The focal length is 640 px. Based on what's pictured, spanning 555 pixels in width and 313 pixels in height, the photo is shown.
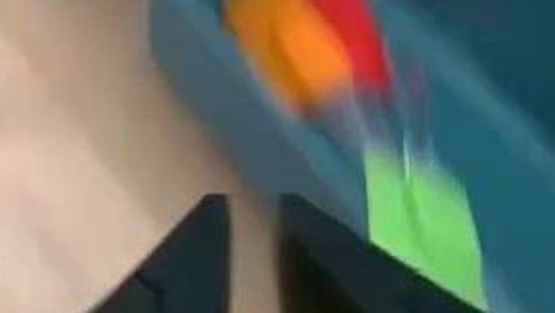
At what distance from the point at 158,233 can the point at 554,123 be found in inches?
6.40

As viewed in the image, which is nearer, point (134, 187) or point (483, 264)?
point (134, 187)

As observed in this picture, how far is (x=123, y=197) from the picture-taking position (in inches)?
7.71

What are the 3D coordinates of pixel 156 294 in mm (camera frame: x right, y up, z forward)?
(-13, -15, 70)

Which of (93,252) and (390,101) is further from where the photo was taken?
(390,101)

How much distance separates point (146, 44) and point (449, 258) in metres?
0.13

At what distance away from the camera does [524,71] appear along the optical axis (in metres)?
0.26

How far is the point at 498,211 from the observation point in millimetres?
241

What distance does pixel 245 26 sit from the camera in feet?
0.79

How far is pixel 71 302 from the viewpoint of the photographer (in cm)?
17.3

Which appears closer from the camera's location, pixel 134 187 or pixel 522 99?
pixel 134 187

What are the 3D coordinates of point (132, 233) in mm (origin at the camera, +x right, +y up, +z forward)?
(-44, -23, 191)

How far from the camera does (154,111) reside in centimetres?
21.8

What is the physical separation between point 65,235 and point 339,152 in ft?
0.33

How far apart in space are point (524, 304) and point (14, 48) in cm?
19.1

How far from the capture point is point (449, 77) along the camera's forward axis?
27.3 cm

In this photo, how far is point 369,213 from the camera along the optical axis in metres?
0.17

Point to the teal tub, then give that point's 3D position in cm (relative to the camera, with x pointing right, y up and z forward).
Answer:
(498, 146), at (8.4, 0.4, 26.0)
